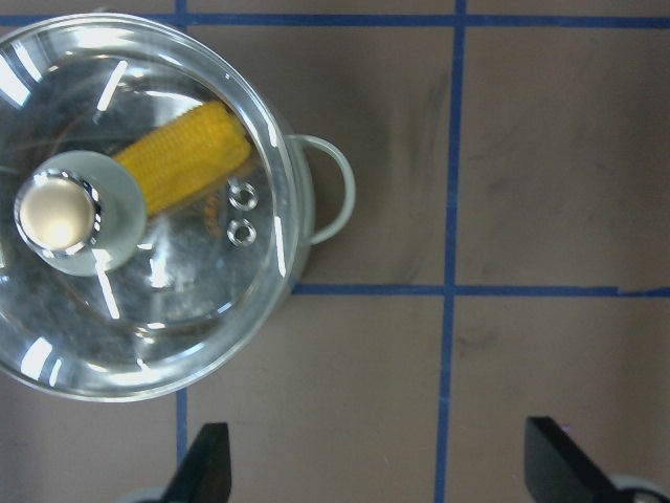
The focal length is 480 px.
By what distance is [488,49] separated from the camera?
0.410 m

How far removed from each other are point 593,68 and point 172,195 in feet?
1.177

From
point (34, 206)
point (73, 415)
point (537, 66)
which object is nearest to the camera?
point (34, 206)

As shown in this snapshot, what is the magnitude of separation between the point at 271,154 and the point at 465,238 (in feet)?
0.654

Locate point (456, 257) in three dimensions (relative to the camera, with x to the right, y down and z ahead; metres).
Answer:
(0.101, 0.008, 0.424)

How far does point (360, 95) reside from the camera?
1.360 feet

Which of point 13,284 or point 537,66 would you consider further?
point 537,66

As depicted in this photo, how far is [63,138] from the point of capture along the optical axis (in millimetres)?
334

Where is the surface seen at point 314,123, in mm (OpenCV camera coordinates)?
(-23, -108, 416)

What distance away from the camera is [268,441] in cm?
43.8

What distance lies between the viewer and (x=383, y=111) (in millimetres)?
415

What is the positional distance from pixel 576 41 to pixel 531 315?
23.8 cm

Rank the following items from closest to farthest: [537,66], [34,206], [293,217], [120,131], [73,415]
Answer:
[34,206] < [293,217] < [120,131] < [537,66] < [73,415]

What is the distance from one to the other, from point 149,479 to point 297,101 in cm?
36.7

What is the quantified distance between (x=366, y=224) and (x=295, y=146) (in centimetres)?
12.7

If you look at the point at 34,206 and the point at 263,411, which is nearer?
the point at 34,206

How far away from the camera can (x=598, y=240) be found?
1.383ft

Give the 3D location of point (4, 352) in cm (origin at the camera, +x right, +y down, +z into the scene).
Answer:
(-21.2, 6.6, 30.3)

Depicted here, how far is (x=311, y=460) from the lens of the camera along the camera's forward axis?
0.439 m

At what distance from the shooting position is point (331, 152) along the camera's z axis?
0.350 metres

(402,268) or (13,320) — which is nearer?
(13,320)

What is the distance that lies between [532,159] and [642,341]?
0.189 metres

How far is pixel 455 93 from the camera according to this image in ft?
1.356
